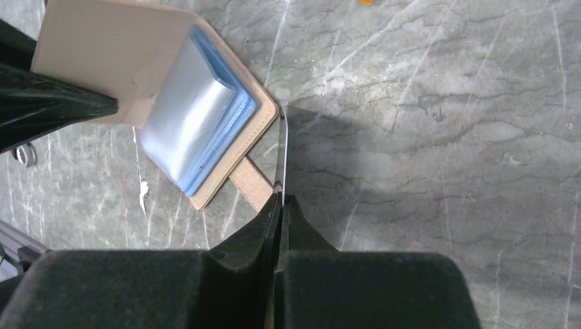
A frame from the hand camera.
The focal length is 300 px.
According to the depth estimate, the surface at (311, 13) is 14.9 cm from the camera.
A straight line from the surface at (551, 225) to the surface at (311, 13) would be 14.0 cm long.
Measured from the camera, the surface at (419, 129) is 13.3 cm away.
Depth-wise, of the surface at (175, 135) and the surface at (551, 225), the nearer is the surface at (551, 225).
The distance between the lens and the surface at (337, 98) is 15.1 cm.
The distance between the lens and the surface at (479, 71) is 11.7 cm.
